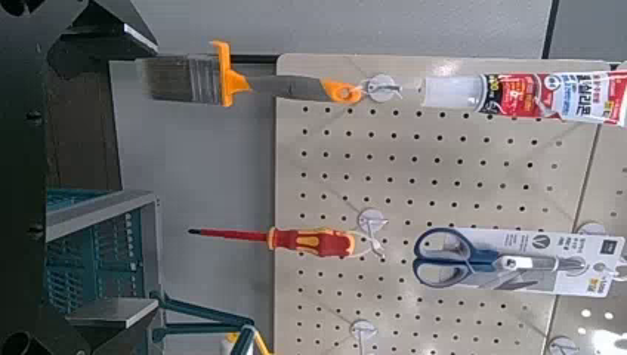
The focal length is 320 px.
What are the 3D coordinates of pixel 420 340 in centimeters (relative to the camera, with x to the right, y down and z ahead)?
(15.5, 23.7, 47.2)

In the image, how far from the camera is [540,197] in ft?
1.35

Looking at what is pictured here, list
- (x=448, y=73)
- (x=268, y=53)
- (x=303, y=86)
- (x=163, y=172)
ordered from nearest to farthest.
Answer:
(x=303, y=86) → (x=448, y=73) → (x=268, y=53) → (x=163, y=172)

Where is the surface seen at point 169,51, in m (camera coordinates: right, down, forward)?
(-0.208, -0.186, 0.454)

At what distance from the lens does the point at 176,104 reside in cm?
46.1

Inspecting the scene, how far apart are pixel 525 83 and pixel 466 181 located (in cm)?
14.0

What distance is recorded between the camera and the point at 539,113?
32.3 cm

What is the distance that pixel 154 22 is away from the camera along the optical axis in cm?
44.5

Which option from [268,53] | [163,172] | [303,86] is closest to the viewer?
[303,86]

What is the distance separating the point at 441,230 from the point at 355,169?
135 millimetres

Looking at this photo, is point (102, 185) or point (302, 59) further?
point (102, 185)

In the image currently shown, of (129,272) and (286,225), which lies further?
(286,225)

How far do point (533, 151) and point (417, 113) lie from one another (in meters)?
0.15

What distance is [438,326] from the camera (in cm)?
46.4

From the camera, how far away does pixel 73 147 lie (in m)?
0.47

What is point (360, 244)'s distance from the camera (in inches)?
17.62

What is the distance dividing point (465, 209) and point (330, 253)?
195 mm

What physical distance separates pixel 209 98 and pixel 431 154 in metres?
0.28

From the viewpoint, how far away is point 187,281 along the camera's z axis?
53.1cm

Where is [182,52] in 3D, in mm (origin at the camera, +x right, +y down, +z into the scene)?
(-189, -183, 453)

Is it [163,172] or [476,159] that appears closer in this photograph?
[476,159]

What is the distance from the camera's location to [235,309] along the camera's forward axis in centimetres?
53.3

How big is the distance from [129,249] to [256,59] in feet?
0.92
